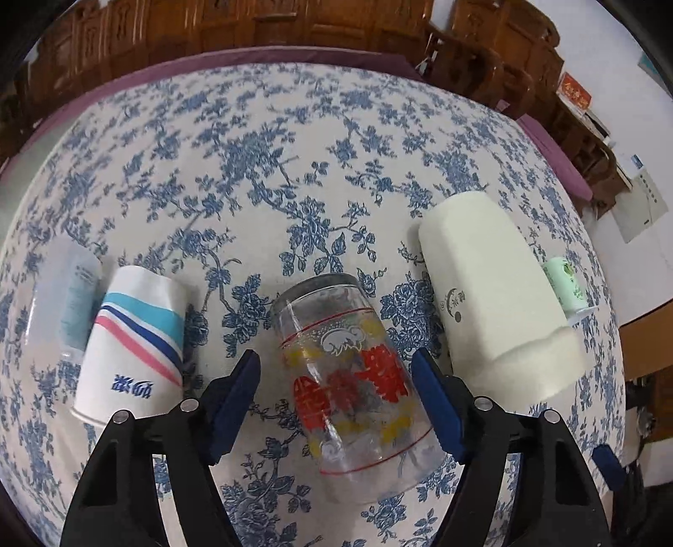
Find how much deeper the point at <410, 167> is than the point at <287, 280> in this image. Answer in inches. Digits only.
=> 2.8
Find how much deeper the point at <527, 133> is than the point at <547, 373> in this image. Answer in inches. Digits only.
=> 20.7
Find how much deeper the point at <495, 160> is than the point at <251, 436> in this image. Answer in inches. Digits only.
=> 6.5
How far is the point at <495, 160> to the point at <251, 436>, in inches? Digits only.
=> 17.0
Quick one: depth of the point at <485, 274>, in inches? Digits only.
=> 4.9
